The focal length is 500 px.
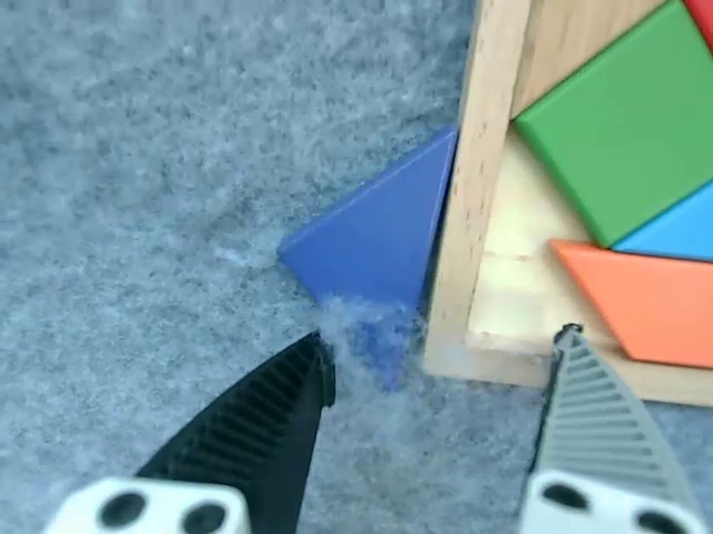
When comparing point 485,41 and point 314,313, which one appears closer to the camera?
point 485,41

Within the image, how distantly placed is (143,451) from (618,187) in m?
0.14

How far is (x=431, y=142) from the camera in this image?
4.25 inches

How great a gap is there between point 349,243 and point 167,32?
59 mm

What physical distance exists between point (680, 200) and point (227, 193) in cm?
9.8

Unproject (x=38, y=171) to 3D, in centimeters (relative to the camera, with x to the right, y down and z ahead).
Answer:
(-7.4, -2.2, 11.8)

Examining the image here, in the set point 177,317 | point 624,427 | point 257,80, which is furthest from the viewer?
point 177,317

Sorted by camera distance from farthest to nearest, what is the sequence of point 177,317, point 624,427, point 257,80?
point 177,317 → point 257,80 → point 624,427

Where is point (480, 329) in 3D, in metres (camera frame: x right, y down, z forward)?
(0.031, 0.016, 0.124)

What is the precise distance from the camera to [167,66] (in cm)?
10.9

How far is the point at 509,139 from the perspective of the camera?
10.8 cm

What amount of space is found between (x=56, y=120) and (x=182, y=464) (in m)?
0.08

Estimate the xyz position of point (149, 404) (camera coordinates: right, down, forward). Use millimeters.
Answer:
(-57, 38, 139)

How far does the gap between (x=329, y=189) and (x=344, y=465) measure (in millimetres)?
79

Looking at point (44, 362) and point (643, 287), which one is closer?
point (643, 287)

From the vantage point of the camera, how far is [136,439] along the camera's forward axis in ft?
0.47

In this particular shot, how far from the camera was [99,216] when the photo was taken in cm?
12.1

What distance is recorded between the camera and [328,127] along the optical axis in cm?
11.2

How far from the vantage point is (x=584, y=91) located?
0.322ft

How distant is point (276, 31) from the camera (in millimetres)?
106

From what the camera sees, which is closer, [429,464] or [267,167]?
[267,167]

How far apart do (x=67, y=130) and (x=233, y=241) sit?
0.145 ft

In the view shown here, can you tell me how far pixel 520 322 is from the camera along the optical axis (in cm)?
12.3
